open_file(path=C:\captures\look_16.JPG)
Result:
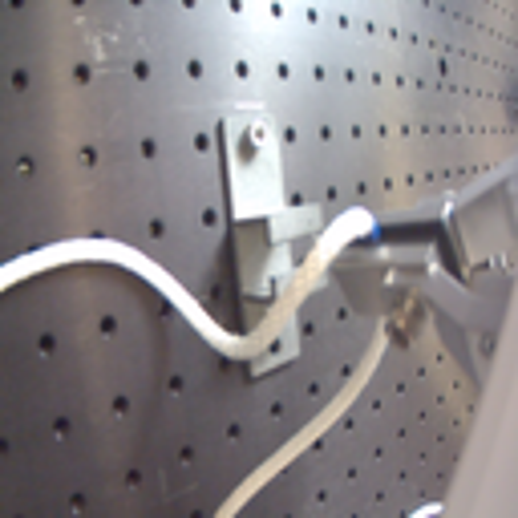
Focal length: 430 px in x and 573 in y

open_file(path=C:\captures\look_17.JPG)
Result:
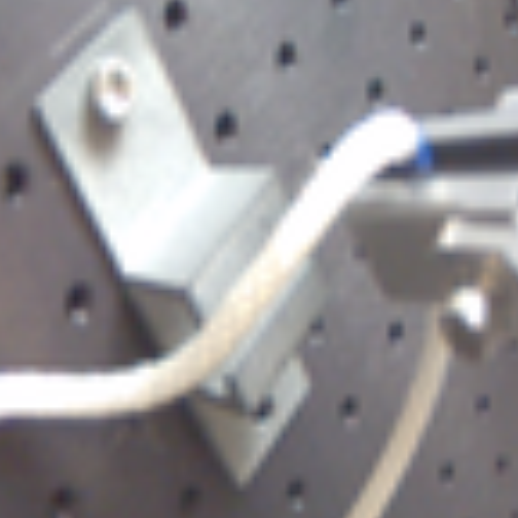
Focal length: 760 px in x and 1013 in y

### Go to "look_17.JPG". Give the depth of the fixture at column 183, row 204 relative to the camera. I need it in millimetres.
169

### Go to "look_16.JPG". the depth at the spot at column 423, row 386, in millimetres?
277

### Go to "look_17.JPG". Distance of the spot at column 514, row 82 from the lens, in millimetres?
263

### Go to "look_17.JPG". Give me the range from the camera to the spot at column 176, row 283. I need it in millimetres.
147

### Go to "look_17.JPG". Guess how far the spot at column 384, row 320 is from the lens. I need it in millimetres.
223

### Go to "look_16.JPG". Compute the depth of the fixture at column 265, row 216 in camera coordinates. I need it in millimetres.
164

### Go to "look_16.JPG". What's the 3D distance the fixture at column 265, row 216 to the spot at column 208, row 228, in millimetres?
28

